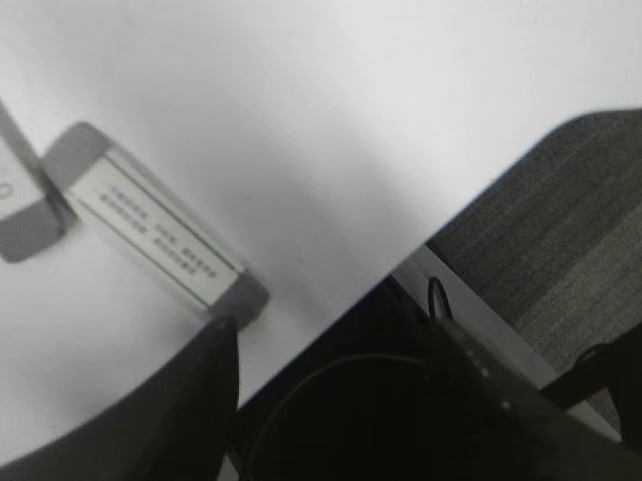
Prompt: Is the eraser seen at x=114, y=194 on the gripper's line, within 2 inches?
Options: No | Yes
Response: No

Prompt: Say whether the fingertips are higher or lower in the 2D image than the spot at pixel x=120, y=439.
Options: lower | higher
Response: higher

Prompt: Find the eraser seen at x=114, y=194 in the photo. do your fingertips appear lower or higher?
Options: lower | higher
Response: lower

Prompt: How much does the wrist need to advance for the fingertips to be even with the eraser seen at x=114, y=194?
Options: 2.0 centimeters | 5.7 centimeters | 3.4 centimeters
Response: 2.0 centimeters

